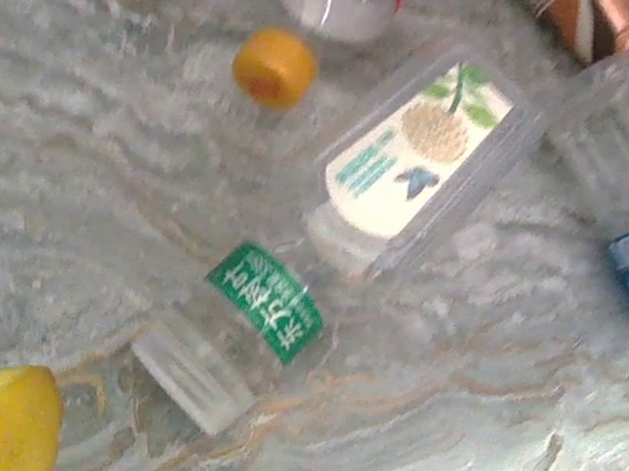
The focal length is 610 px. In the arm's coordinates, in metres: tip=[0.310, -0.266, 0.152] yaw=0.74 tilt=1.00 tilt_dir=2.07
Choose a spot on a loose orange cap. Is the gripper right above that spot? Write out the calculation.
Loose orange cap: pixel (274, 67)
Spot straight below the gripper: (226, 456)
Gap right in the picture ≈ -0.003 m
Gap up in the picture ≈ 0.127 m
Picture right, in the arm's axes = (cos(yaw), sin(yaw)) = (cos(0.74), sin(0.74)) = (0.738, 0.674)
Picture up, in the arm's axes = (-sin(yaw), cos(yaw)) = (-0.674, 0.738)
Move = gap right × picture right + gap up × picture up = -0.003 × (0.738, 0.674) + 0.127 × (-0.674, 0.738) = (-0.088, 0.092) m
Goal = tip + move = (0.310, -0.266) + (-0.088, 0.092) = (0.222, -0.174) m
Length of the move = √((-0.088)² + 0.092²) = 0.127 m
Lined up (within 0.02 m)? 0.127 ≥ 0.02, so no
